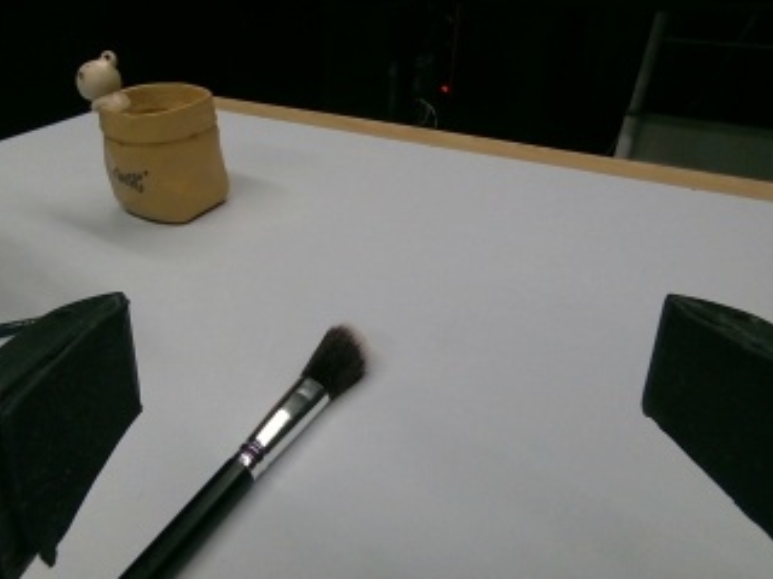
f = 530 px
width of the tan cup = 7.5cm
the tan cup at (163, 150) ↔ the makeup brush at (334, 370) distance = 20.0cm
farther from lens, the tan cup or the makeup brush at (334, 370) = the tan cup
